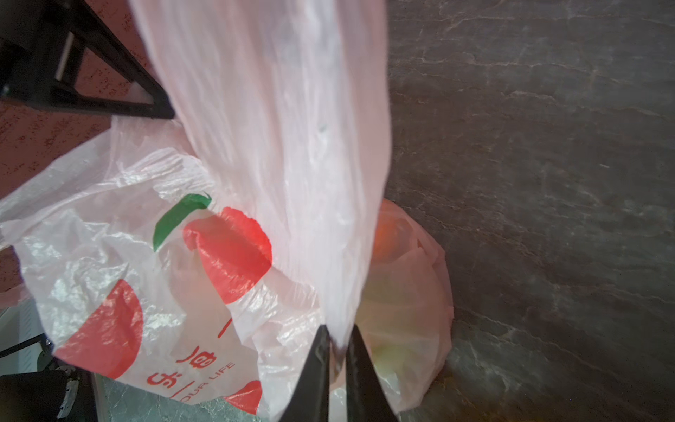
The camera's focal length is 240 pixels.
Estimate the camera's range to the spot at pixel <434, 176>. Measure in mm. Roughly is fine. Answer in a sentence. From the lens, the spot at pixel <434, 176> is about 242 mm away.
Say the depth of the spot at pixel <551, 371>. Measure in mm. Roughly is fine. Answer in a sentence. The distance from the camera to the spot at pixel <551, 371> comes out to 158 mm.
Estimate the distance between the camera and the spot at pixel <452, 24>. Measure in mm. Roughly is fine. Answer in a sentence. The spot at pixel <452, 24> is at a depth of 317 mm.
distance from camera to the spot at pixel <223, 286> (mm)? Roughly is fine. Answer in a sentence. The camera sees the spot at pixel <223, 286> at a depth of 114 mm.
